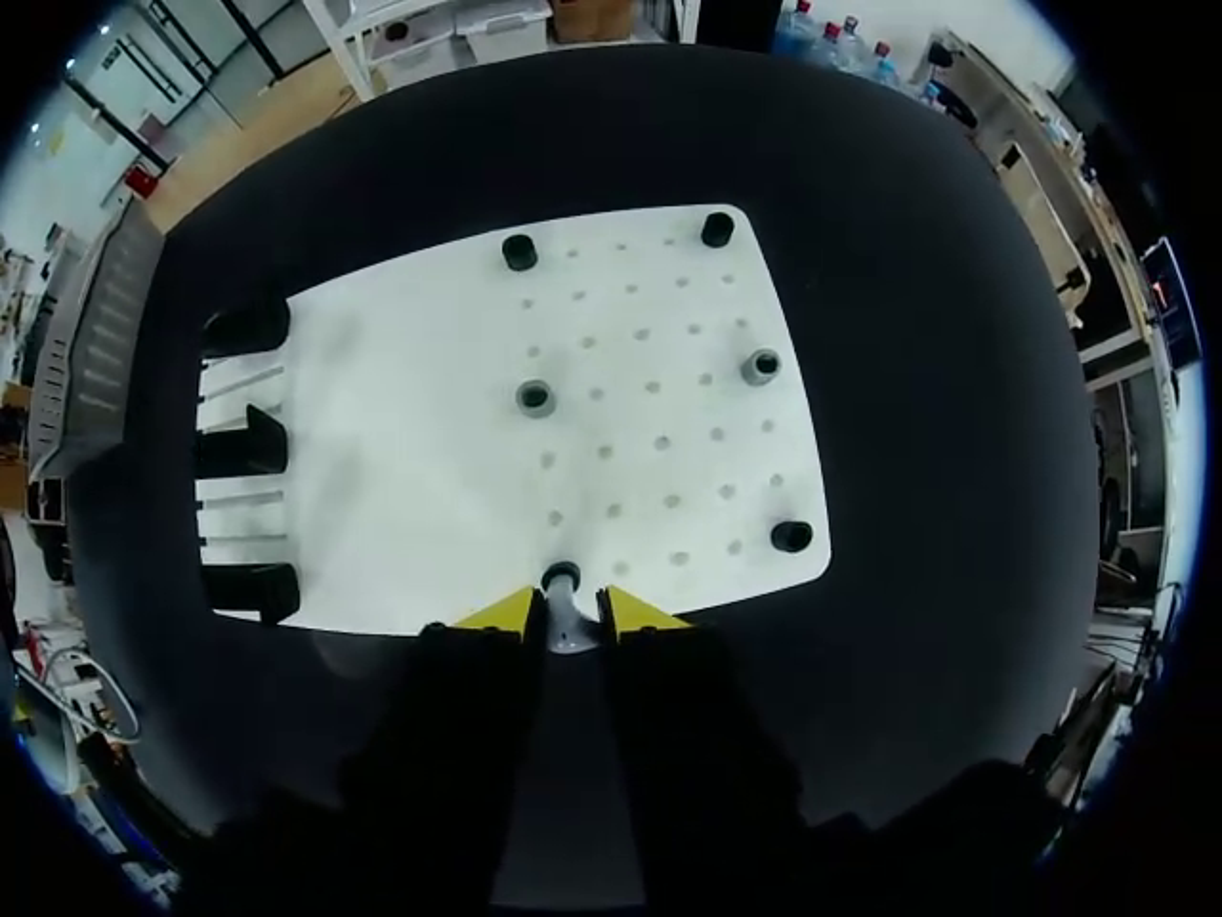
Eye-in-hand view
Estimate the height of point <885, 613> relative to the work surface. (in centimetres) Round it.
0 cm
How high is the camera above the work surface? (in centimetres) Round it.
14 cm
